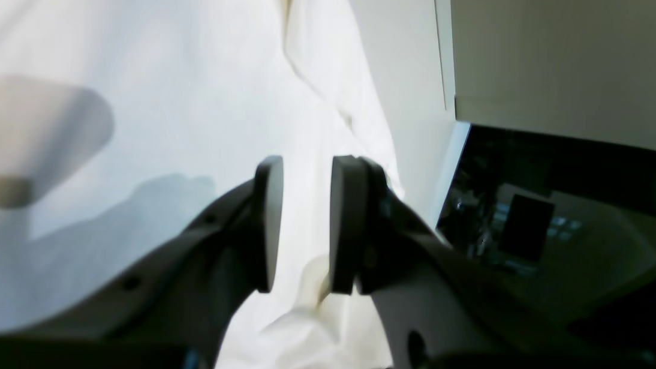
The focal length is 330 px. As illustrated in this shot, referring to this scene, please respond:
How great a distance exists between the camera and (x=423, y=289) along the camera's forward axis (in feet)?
0.245

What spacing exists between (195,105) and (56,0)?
0.221 feet

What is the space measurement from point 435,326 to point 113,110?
0.149 meters

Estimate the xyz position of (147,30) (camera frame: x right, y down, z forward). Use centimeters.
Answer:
(-8.1, -6.8, 14.1)

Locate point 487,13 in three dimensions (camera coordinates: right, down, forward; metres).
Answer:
(0.234, -0.251, 0.474)

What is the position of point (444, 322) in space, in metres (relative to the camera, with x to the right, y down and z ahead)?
(0.023, 0.028, 0.067)

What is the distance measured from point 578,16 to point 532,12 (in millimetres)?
54

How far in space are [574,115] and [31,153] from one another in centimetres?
68.2

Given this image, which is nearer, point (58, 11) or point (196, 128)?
point (58, 11)

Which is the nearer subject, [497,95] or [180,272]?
[180,272]

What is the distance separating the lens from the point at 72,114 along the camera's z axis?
12.6 cm

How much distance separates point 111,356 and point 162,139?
13.8 cm

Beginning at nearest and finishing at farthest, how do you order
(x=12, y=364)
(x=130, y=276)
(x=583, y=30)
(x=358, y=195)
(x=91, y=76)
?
(x=12, y=364), (x=130, y=276), (x=358, y=195), (x=91, y=76), (x=583, y=30)

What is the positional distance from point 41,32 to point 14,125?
0.116ft

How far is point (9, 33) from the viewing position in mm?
107

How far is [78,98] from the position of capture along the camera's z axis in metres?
0.127

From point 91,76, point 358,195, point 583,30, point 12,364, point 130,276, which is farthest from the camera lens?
point 583,30

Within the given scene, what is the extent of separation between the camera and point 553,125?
584mm

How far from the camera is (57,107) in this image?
0.122m

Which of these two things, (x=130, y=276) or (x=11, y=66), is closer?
(x=130, y=276)

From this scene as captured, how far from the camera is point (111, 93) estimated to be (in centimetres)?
13.6

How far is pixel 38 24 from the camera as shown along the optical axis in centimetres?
11.2

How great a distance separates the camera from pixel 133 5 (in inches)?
5.27
